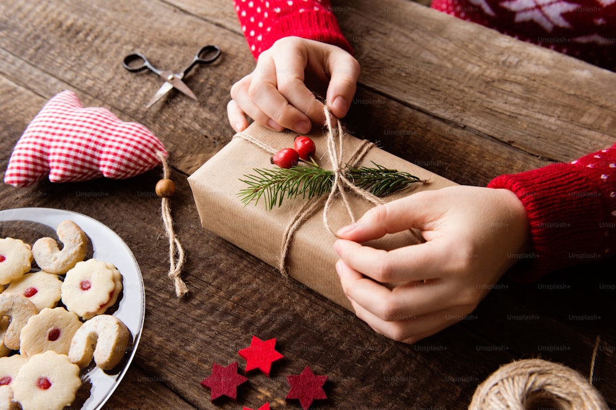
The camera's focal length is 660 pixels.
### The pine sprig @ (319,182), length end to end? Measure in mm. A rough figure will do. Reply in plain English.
It's about 135 mm long.

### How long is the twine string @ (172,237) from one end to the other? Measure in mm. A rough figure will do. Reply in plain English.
Estimated 117 mm.

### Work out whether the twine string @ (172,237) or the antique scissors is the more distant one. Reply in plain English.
the antique scissors

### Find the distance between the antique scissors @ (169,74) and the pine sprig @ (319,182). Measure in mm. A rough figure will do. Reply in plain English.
Approximately 226 mm.

